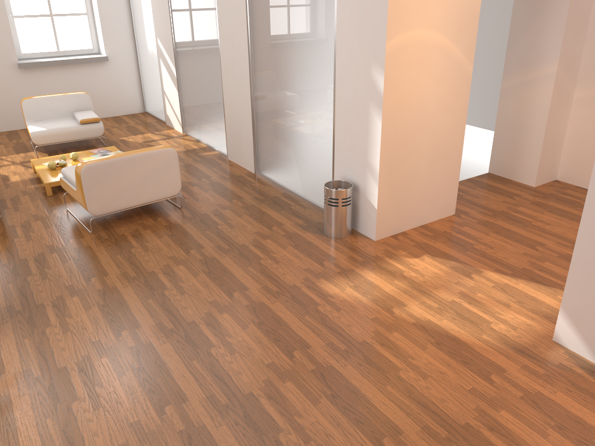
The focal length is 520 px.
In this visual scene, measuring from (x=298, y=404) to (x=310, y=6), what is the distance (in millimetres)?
3306

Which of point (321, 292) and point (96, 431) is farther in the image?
point (321, 292)

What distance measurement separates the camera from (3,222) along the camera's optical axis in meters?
4.91

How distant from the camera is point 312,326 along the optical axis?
3.35 metres

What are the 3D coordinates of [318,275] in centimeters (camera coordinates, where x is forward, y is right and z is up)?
(393, 16, -40)

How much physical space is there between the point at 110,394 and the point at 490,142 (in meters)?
9.16

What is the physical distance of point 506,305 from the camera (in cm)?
352

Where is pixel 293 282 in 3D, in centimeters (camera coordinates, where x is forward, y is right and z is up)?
(384, -3, -44)

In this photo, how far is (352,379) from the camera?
2.89m

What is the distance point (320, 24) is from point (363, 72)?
2.27 ft

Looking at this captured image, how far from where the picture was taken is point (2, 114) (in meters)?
7.98

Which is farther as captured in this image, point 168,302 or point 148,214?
point 148,214

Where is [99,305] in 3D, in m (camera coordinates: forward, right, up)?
(3.60, -1.39, -0.57)

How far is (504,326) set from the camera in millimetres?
3311

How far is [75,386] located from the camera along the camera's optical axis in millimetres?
2870

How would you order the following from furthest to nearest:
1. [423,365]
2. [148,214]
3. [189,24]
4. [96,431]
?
[189,24] → [148,214] → [423,365] → [96,431]

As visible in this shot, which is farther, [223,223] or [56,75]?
[56,75]

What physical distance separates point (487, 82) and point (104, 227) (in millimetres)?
5770

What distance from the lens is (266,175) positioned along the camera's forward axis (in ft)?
19.3

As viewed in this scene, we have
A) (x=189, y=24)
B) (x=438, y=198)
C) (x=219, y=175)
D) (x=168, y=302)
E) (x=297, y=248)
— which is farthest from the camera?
(x=189, y=24)

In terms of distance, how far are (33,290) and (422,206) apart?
3.23 metres

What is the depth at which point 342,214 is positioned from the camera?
14.5ft

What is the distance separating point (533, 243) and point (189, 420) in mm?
3188
